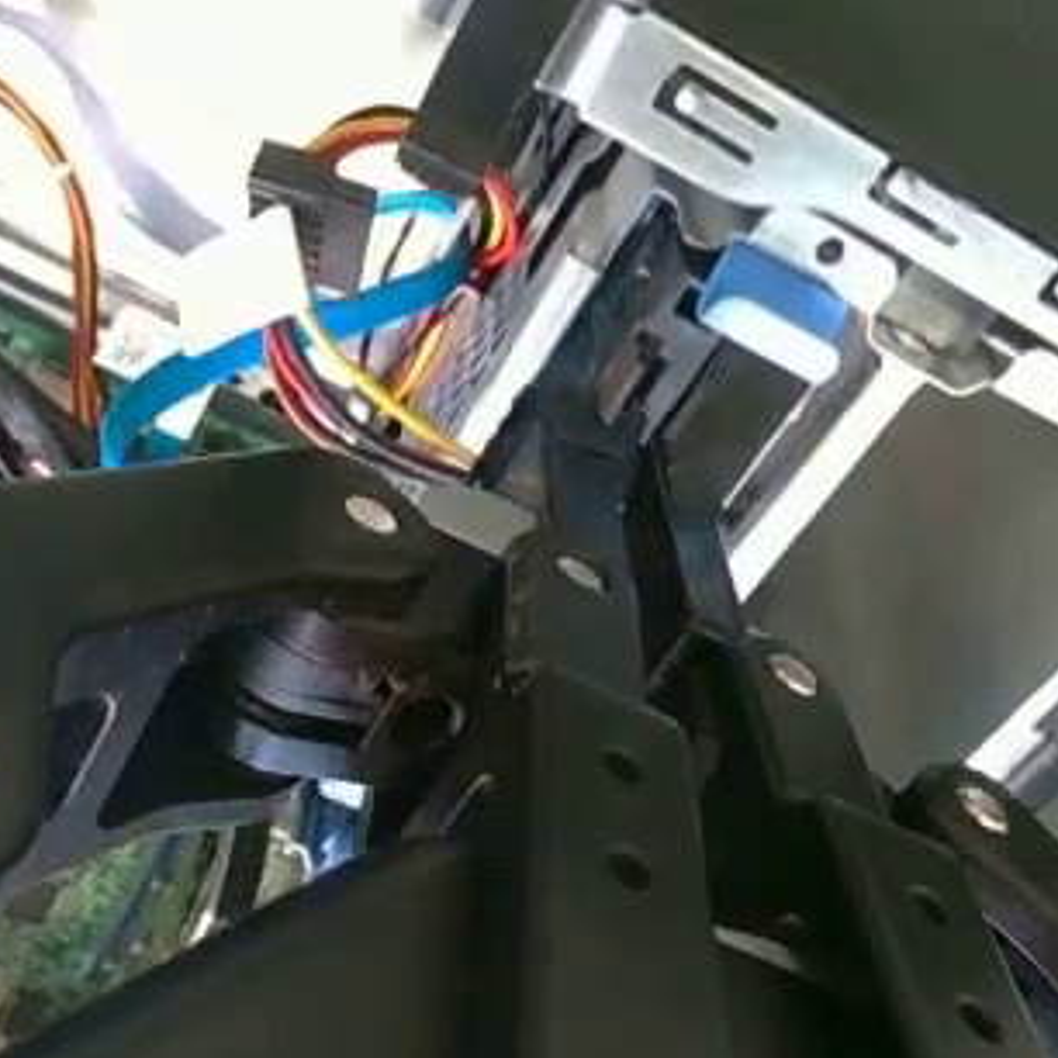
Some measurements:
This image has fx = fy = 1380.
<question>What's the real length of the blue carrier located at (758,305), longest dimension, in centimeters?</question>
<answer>Around 1.8 centimeters, longest side.</answer>
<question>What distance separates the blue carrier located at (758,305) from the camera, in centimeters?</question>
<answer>The camera is 15.2 centimeters from the blue carrier located at (758,305).</answer>
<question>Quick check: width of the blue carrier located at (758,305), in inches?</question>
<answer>About 0.4 inches across.</answer>
